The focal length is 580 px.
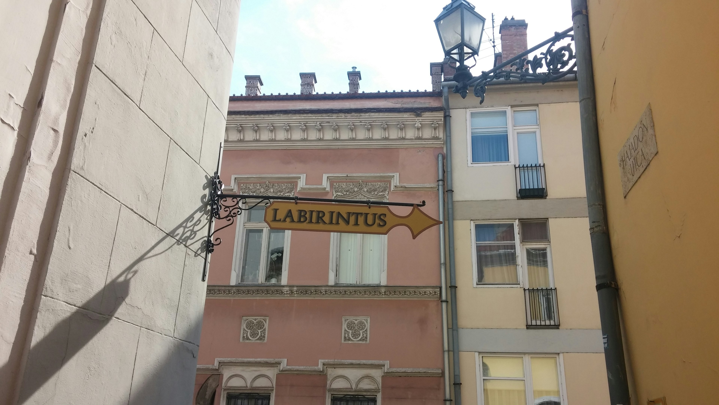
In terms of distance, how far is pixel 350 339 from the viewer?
12430 mm

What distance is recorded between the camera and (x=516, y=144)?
1398 cm

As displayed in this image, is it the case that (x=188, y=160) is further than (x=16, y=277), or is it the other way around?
(x=188, y=160)

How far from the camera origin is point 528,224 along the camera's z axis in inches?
519

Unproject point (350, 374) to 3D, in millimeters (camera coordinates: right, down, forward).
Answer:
(-186, 3606, 12102)

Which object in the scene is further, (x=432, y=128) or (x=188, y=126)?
(x=432, y=128)

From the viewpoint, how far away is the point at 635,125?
419cm

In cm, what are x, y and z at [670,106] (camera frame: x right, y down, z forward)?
(190, -59, 354)

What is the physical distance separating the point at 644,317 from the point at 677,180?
1.09 m

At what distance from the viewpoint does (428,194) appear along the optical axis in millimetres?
13648

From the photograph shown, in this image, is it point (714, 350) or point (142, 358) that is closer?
point (714, 350)

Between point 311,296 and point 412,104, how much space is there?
5.54 meters

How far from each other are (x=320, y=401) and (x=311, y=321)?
1692 mm

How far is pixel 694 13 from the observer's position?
10.5 ft

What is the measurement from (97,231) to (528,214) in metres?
10.4

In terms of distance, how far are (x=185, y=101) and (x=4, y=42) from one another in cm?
236

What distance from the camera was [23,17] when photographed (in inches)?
156

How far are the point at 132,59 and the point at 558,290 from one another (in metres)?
10.0

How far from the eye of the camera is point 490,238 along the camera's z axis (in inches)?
520

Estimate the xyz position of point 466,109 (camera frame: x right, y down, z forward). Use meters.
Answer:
(2.67, -2.33, 14.46)

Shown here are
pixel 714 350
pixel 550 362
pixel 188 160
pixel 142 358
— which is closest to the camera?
pixel 714 350

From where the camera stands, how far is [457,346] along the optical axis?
1209cm

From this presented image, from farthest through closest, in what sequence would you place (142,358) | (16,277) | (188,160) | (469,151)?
1. (469,151)
2. (188,160)
3. (142,358)
4. (16,277)
